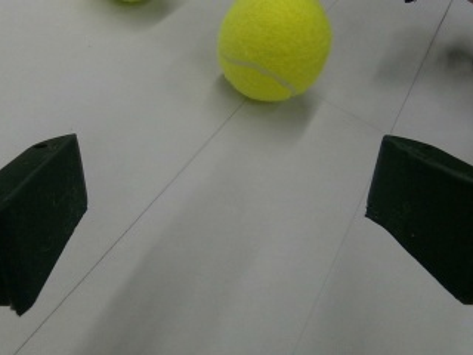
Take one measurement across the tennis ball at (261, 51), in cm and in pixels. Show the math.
Real size ≈ 6.2 cm
Edges: (218, 51), (328, 51)
Size in pixels = 328 - 218 = 110 px
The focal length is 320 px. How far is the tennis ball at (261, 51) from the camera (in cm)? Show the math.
Distance from the camera = focal length * real size / size in pixels = 320 * 6.2 / 110 = 18.0 cm
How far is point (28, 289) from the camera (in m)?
0.069
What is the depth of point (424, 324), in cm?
15.0
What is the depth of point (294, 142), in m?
0.201
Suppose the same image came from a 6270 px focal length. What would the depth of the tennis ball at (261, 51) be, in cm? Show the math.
Distance from the camera = focal length * real size / size in pixels = 6270 * 6.2 / 110 = 353.4 cm
